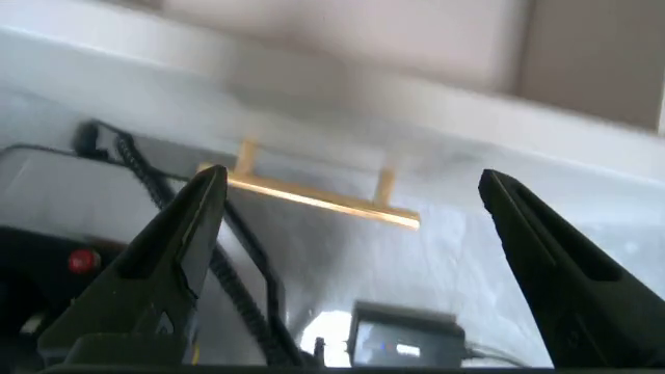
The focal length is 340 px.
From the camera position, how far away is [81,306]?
2.95 inches

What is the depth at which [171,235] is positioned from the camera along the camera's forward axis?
0.10m

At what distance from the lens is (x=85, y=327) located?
71 mm

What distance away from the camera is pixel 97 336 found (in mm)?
66

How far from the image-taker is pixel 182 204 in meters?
0.10
